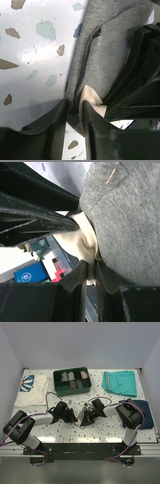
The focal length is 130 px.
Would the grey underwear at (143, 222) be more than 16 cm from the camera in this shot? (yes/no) No.
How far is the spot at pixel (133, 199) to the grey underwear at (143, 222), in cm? 1.3 cm.
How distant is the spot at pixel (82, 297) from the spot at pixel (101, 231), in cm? 4.8 cm.
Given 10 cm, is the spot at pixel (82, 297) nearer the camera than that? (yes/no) Yes.
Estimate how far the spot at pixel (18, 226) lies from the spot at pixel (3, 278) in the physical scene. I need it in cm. 194.8 cm.
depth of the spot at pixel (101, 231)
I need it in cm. 9.8 cm.
